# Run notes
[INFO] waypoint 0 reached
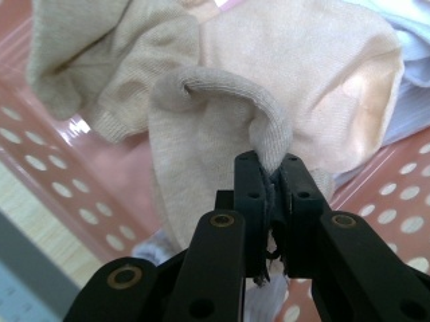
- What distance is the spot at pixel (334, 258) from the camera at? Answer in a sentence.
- The range from the camera to the spot at pixel (334, 258) is 2.5 in.
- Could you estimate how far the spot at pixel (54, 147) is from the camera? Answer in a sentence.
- From the lens, the spot at pixel (54, 147) is about 5.8 in away.
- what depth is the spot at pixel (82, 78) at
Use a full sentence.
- The camera's distance to the spot at pixel (82, 78) comes out to 5.5 in.
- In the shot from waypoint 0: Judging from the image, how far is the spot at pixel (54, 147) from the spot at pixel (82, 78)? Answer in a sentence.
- The distance separating the spot at pixel (54, 147) and the spot at pixel (82, 78) is roughly 1.4 in.
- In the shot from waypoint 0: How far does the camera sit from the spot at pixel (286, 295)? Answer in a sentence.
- The z-distance from the camera to the spot at pixel (286, 295) is 5.2 in.
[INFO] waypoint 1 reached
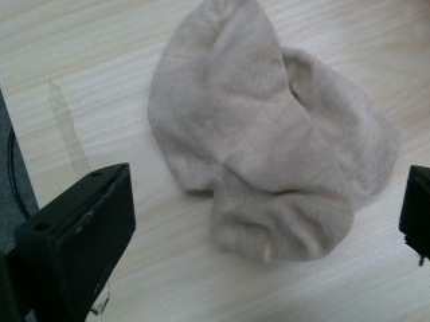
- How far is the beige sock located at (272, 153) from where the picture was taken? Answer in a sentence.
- The estimated depth of the beige sock located at (272, 153) from the camera is 6.8 in.
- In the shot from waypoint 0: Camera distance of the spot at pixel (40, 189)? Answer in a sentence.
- The spot at pixel (40, 189) has a depth from the camera of 4.4 in.
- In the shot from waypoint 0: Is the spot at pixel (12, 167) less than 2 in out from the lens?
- no
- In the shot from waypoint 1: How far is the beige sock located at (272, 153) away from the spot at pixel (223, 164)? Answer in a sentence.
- The beige sock located at (272, 153) and the spot at pixel (223, 164) are 1.2 in apart.
